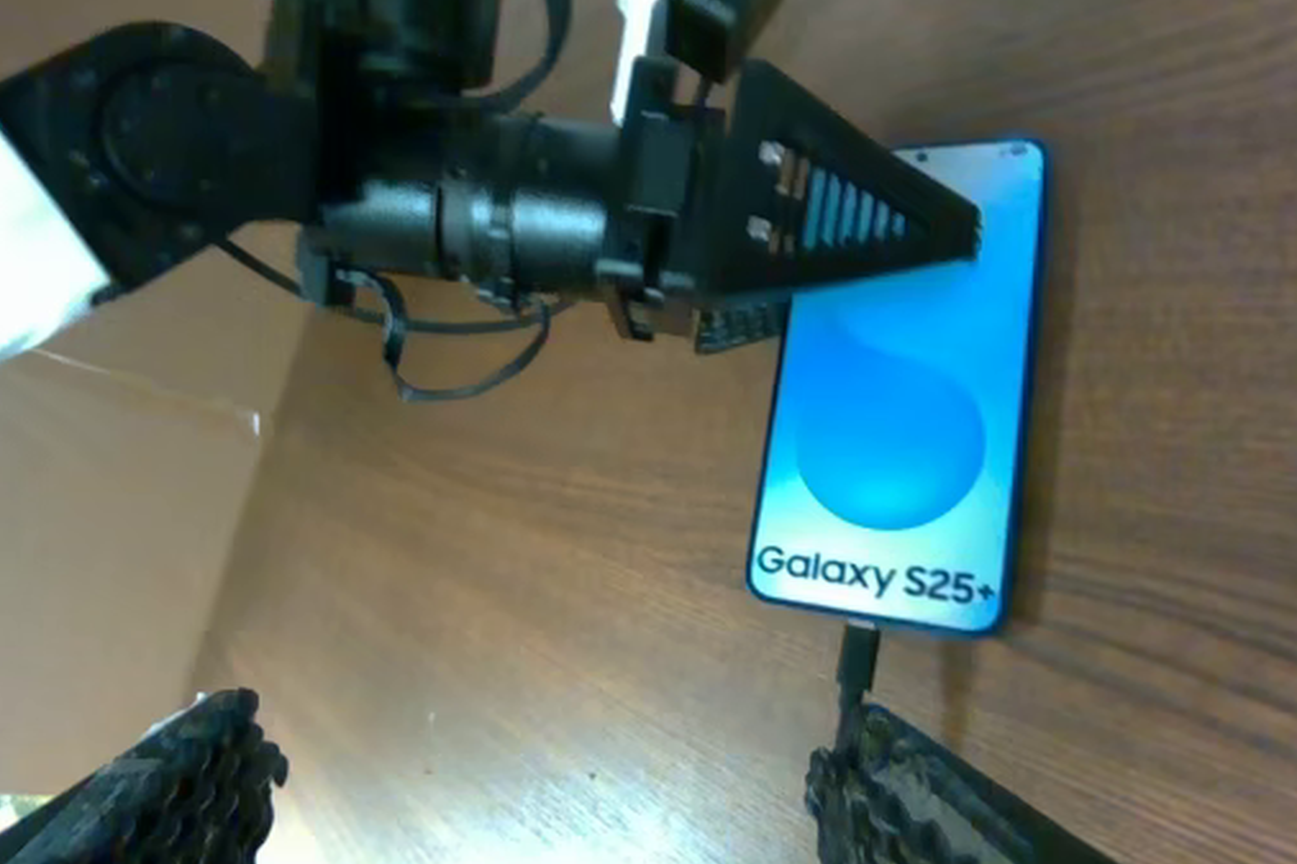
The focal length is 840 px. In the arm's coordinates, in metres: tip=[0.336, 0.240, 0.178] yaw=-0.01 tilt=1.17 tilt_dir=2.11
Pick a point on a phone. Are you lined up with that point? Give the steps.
Phone: pixel (883, 539)
Spot straight below the gripper: (1162, 804)
Gap right in the image ≈ -0.051 m
Gap up in the image ≈ 0.078 m
Image right, in the arm's axes = (cos(yaw), sin(yaw)) = (cos(-0.01), sin(-0.01)) = (1.000, -0.010)
Image up, in the arm's axes = (-sin(yaw), cos(yaw)) = (0.010, 1.000)
Move = gap right * image right + gap up * image up = -0.051 * (1.000, -0.010) + 0.078 * (0.010, 1.000) = (-0.050, 0.079) m
Goal = tip + move = (0.336, 0.240) + (-0.050, 0.079) = (0.286, 0.319) m
Distance to move = sqrt((-0.050)^2 + 0.079^2) = 0.093 m
Lined up (within 0.02 m)? 0.093 >= 0.02, so no
